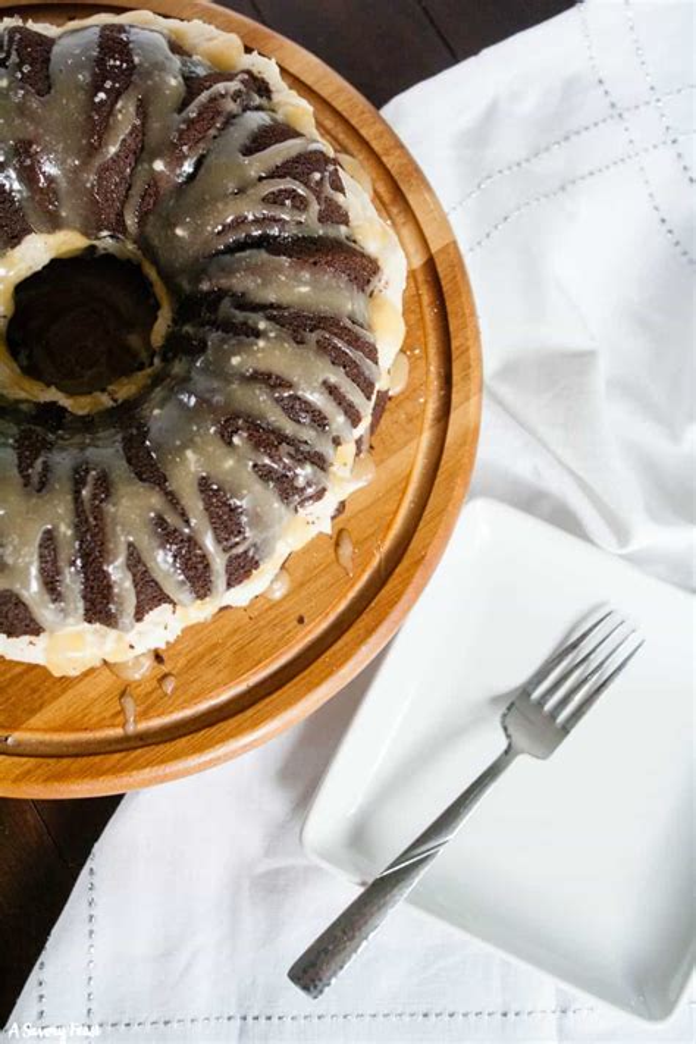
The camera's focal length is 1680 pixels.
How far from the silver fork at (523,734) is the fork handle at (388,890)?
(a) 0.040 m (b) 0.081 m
(b)
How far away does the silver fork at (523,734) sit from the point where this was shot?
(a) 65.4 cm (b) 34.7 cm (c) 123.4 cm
(a)
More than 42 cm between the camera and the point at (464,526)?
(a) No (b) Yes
(b)
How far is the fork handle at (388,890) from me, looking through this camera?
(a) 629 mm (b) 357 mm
(a)
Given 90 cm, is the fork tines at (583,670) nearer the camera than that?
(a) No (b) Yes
(b)
